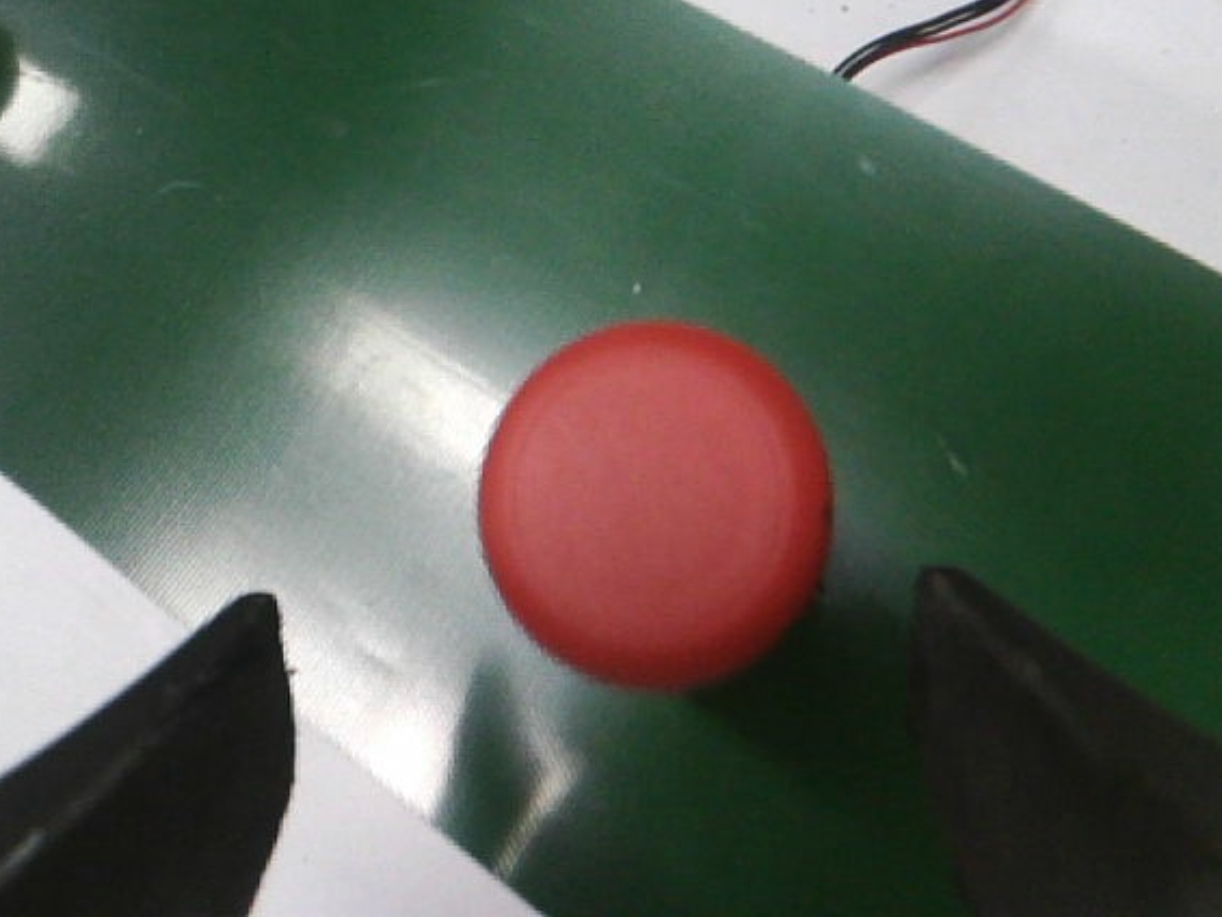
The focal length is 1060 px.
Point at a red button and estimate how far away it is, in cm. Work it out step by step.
Position in the image: (654, 483)
Opposite edges: (656, 323), (656, 686)
Span in pixels = 686 - 323 = 363 px
Physical span ≈ 3.7 cm
Depth = focal length × physical span / span in pixels = 1060 × 3.7 / 363 = 10.8 cm
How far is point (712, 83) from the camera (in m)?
0.202
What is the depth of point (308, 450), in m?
0.196
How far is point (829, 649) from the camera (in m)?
0.175
